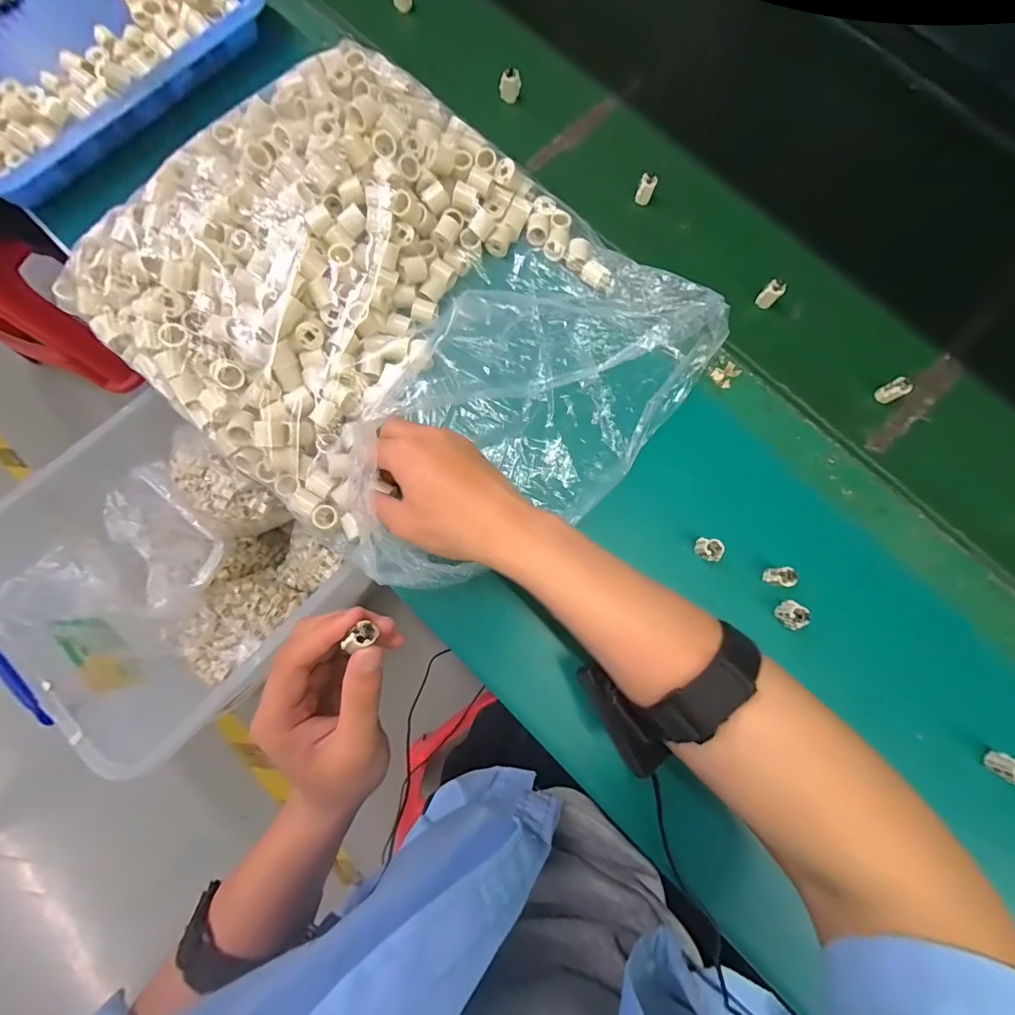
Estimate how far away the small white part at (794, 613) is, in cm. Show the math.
Edges: (776, 606), (808, 625)
Physical size: about 2.9 cm
Size in pixels = sqrt((808 - 776)^2 + (625 - 606)^2) = 37 px
Focal length: about 440 px
Depth = focal length * physical size / size in pixels = 440 * 2.9 / 37 = 34.5 cm
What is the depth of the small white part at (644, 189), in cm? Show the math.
Edges: (651, 174), (639, 206)
Physical size: about 3.2 cm
Size in pixels = sqrt((651 - 639)^2 + (206 - 174)^2) = 34 px
Depth = focal length * physical size / size in pixels = 440 * 3.2 / 34 = 41.4 cm
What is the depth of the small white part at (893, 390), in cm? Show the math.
Edges: (874, 400), (912, 381)
Physical size: about 3.7 cm
Size in pixels = sqrt((912 - 874)^2 + (400 - 381)^2) = 42 px
Depth = focal length * physical size / size in pixels = 440 * 3.7 / 42 = 38.8 cm
